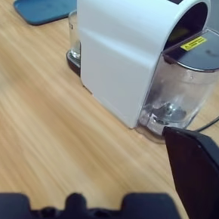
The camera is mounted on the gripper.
What depth would a depth sensor at the camera report for the white coffee machine seen at [130, 50]? Answer in mm. No need to be exact. Return JSON.
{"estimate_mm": 364}
please estimate depth for the surface at [13, 137]
Answer in mm. No need to be exact. Return JSON.
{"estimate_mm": 401}
Is the surface at [218, 112] or the surface at [97, 5] the nearer one? Return JSON.
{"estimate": "surface at [97, 5]"}
I'd like the distance from the camera to the surface at [39, 196]. Answer in mm. No need to be exact. Return JSON.
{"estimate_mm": 331}
Compared with the surface at [89, 139], is the surface at [169, 80] closer to the camera? Return JSON.
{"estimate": true}
Quick one: depth of the surface at [38, 98]? Answer in mm. No need to be exact. Return JSON.
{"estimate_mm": 481}
Say how far the surface at [89, 139] is from the white coffee machine seen at [130, 50]. Answer in mm. No need to be exact. Return JSON.
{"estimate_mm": 169}
